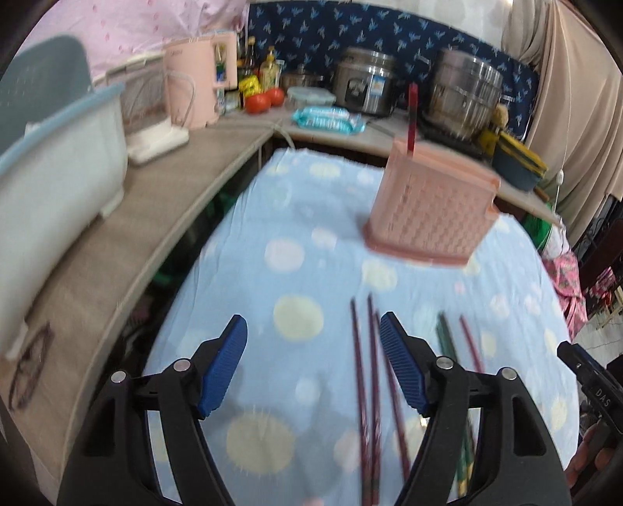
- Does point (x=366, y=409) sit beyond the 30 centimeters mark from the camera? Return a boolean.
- false
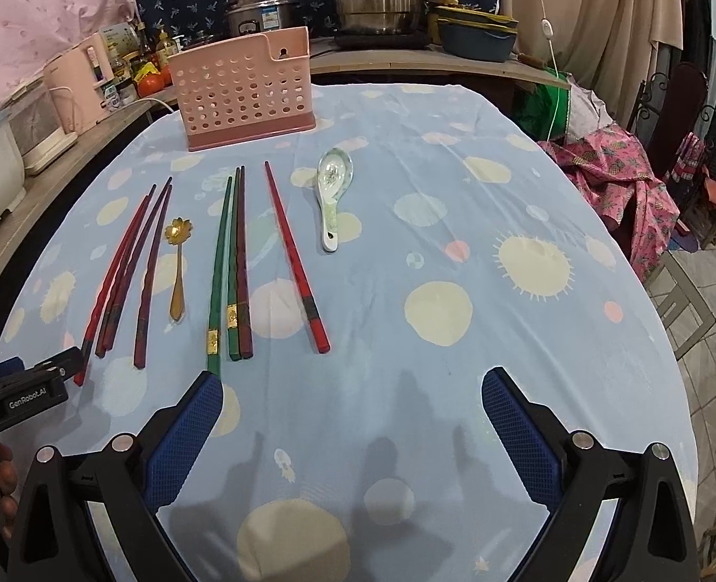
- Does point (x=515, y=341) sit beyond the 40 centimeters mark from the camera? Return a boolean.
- false
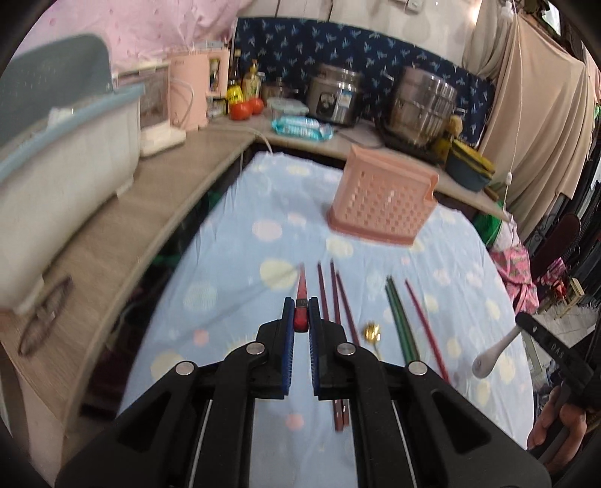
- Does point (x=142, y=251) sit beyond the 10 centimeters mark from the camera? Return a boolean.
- true
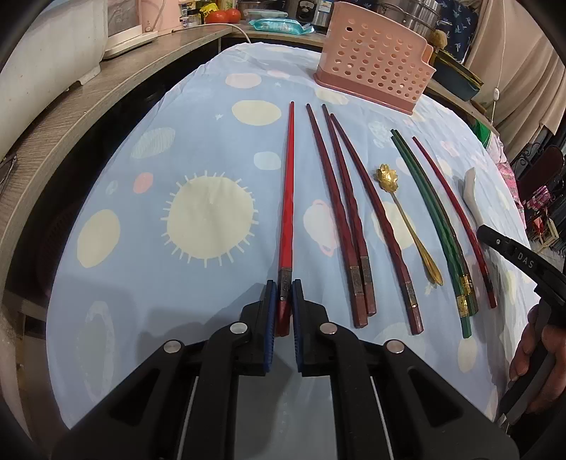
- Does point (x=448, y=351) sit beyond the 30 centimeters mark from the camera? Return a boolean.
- false
